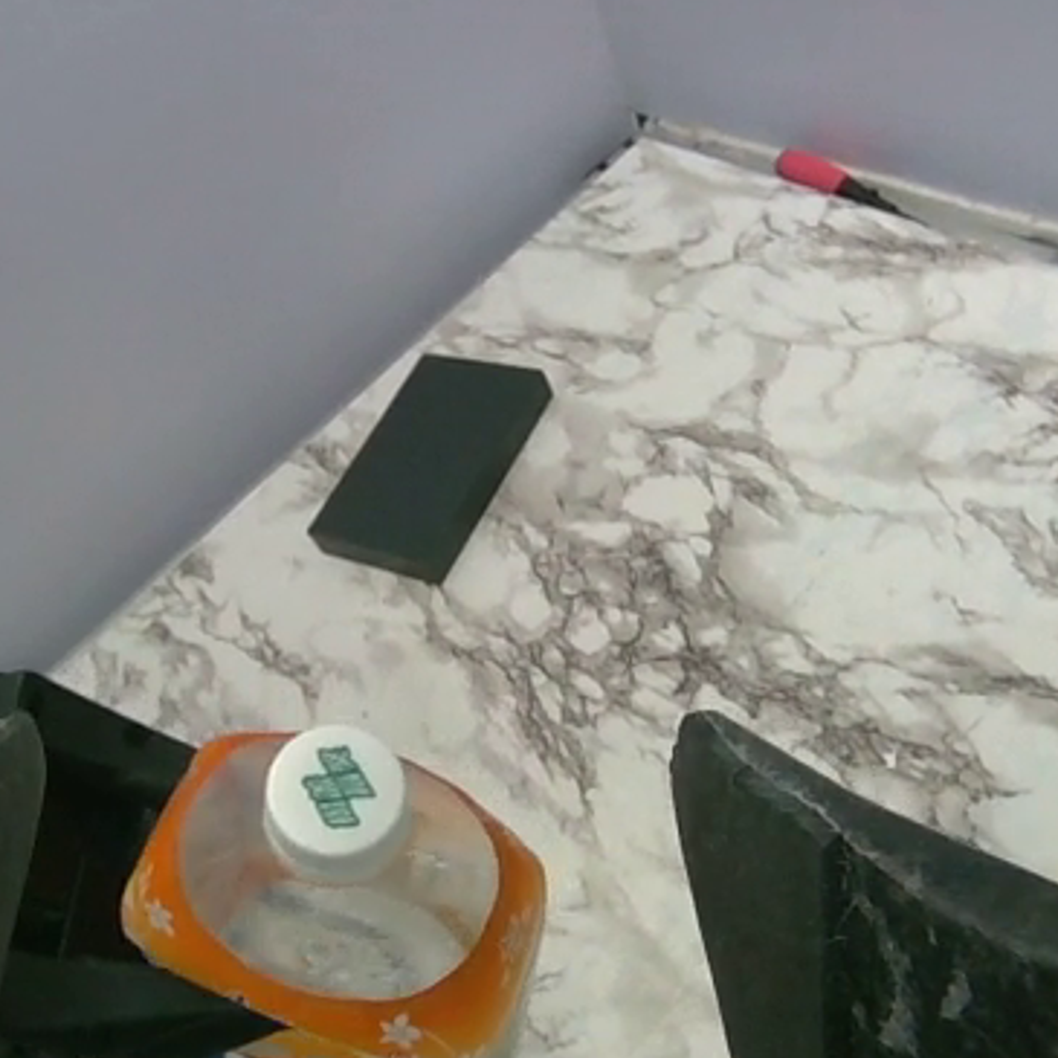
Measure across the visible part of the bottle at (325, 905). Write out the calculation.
Physical span: about 10.2 cm
Endpoints: (163, 812), (520, 1017)
Span in pixels = sqrt((520 - 163)^2 + (1017 - 812)^2) = 412 px
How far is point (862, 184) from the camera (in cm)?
76.0
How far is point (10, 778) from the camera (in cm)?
13.7
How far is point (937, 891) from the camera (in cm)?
8.4
